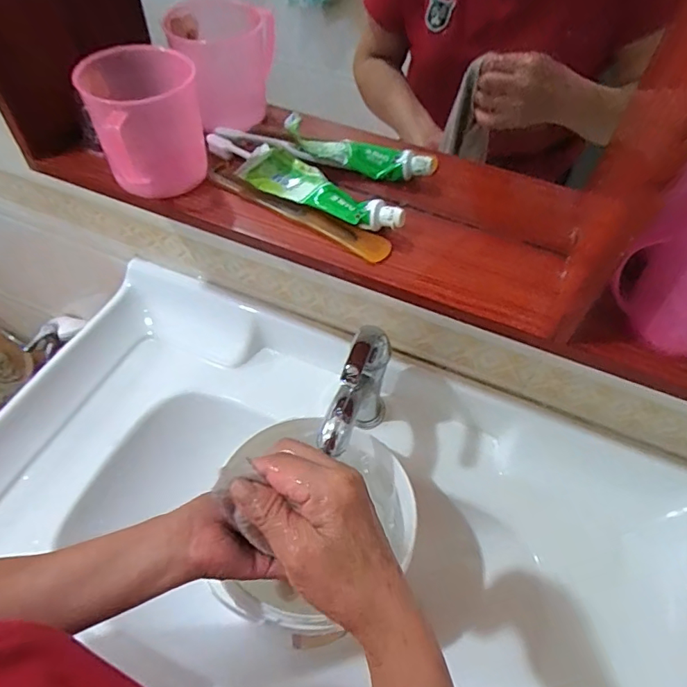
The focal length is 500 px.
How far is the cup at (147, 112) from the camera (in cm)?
42.3
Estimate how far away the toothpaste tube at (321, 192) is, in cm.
44.4
